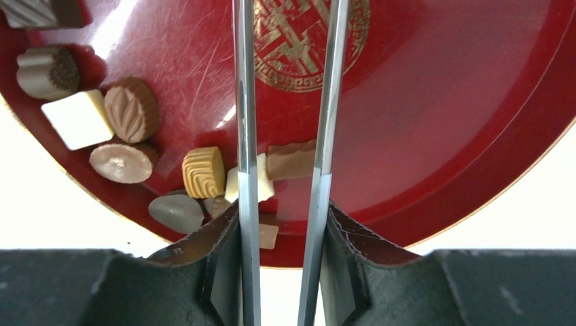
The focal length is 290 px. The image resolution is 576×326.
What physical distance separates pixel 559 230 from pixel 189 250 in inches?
11.07

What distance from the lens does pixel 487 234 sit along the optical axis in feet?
0.74

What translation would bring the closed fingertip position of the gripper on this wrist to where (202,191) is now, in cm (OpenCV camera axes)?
(-4.6, -0.1, 1.8)

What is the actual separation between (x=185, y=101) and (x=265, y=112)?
0.150 feet

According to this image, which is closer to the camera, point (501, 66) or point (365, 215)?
point (501, 66)

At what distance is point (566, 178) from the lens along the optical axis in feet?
0.67

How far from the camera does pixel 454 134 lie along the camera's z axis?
181mm

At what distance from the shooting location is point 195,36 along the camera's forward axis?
0.495 ft

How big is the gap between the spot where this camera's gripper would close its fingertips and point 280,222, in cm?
6.3

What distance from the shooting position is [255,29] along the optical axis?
15.0 cm

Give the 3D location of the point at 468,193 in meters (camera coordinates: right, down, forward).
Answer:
(0.114, 0.019, 0.183)

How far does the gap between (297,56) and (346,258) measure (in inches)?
4.67

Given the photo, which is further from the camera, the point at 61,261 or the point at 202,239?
the point at 202,239

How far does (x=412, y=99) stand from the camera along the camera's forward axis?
0.17 metres

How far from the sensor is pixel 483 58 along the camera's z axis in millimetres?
160

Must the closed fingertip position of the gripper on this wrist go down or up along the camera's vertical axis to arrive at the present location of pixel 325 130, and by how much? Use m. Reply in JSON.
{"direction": "up", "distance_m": 0.028}

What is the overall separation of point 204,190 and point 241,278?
7.4 centimetres

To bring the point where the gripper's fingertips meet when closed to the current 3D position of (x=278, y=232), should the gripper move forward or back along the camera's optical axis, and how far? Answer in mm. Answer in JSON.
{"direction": "forward", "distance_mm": 59}

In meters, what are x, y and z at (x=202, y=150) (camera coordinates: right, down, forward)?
(-0.048, -0.008, 0.169)

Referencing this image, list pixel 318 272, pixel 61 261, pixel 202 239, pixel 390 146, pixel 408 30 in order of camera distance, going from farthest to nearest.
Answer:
pixel 390 146, pixel 408 30, pixel 318 272, pixel 202 239, pixel 61 261

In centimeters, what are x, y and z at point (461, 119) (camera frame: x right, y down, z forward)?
(10.6, -2.7, 17.7)

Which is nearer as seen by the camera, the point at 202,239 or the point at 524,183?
the point at 202,239

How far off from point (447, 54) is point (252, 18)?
121mm

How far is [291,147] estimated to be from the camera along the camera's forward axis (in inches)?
6.80

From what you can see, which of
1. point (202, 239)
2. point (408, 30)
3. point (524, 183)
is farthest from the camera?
point (524, 183)

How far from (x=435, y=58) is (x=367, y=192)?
91 millimetres

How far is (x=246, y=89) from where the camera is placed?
91 mm
